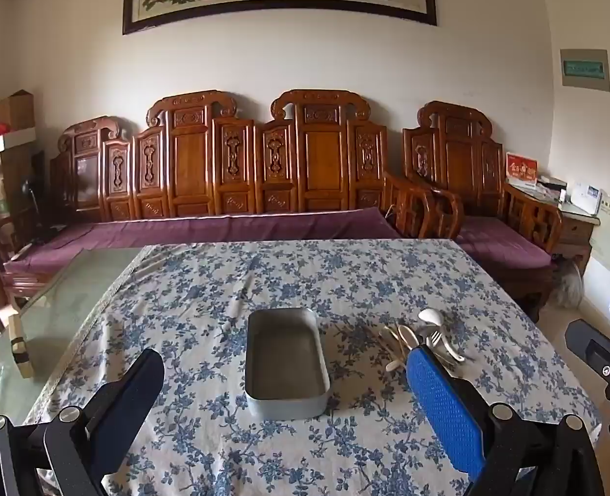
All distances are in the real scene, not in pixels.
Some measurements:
| measured distance pixel (452,232) to pixel (450,470) | 94cm |
| pixel (357,30) distance from pixel (212,295) | 155cm |
| 3D dist pixel (409,82) to pixel (243,226) | 122cm |
| pixel (450,470) distance to camera | 29cm |
| pixel (452,232) range from camera | 107cm |
| distance from camera to pixel (243,226) | 136cm |
| pixel (311,419)-to-pixel (212,295) depth gap | 28cm |
